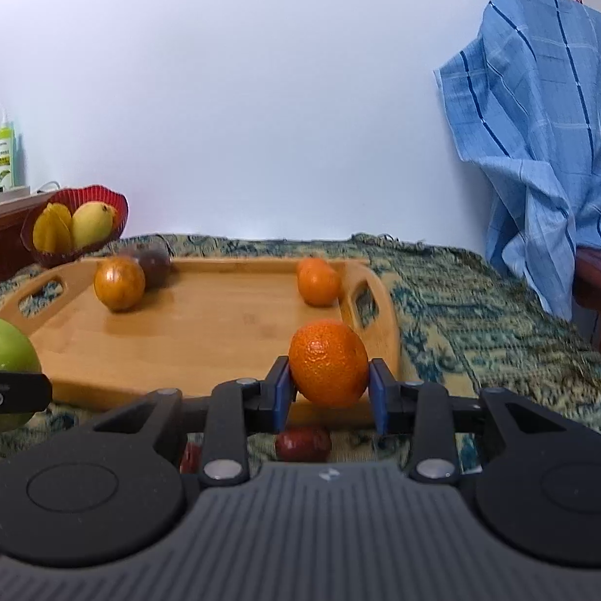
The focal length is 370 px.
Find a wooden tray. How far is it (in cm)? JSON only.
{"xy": [222, 319], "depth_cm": 31.9}
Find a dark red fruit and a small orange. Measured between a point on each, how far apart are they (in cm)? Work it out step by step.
Dark red fruit: pixel (306, 443), depth ≈ 18.3 cm
Small orange: pixel (328, 357), depth ≈ 13.3 cm
Offset in the image plane ≈ 6.2 cm
Depth offset = 18.3 − 13.3 = 5.0 cm
Straight-line distance = √(offset in the image plane² + depth offset²) = √(6.2² + 5.0²) = 8.0 cm
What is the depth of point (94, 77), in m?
0.636
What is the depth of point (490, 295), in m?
0.441
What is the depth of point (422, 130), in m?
0.725
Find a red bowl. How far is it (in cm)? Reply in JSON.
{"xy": [72, 197], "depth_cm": 60.7}
